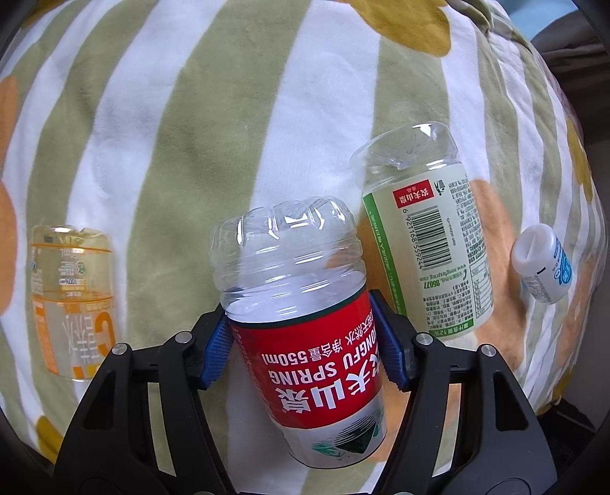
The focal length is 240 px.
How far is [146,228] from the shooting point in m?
0.105

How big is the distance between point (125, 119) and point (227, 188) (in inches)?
3.30

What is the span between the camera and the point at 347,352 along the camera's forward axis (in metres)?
0.069

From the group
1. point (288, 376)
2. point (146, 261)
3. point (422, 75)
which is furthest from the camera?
point (422, 75)

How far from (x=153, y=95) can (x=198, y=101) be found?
0.106 ft

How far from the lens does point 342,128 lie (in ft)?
0.407

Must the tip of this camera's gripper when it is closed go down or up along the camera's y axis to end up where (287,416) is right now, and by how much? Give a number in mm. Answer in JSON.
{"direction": "down", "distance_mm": 33}

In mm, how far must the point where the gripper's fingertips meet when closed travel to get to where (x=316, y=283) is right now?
62

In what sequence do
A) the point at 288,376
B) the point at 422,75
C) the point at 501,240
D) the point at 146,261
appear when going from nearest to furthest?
1. the point at 288,376
2. the point at 146,261
3. the point at 422,75
4. the point at 501,240

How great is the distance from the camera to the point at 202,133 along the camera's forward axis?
0.109 metres

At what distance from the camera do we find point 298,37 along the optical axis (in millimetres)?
115

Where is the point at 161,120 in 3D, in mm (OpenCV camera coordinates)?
(-81, -64, 103)

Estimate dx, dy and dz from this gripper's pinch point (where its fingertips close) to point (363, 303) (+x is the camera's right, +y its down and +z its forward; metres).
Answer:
(0.021, -0.011, -0.052)

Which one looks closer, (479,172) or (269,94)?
(269,94)

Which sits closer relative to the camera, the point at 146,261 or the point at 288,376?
the point at 288,376

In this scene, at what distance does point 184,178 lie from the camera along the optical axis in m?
0.109

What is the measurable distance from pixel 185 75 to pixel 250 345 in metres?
0.147

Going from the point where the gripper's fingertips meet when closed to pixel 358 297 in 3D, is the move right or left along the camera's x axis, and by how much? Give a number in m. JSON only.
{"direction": "right", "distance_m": 0.018}

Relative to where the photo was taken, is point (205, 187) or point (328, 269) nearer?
point (328, 269)

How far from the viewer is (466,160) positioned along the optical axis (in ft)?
0.477

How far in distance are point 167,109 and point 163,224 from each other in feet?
0.217

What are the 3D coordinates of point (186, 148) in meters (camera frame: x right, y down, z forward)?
(-0.063, -0.046, 0.108)

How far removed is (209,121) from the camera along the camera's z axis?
0.358ft

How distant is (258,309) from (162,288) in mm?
71

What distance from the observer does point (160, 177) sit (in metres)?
0.106

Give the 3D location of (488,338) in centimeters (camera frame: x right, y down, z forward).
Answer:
(16.9, 9.6, 15.0)

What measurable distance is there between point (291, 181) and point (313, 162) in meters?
0.016
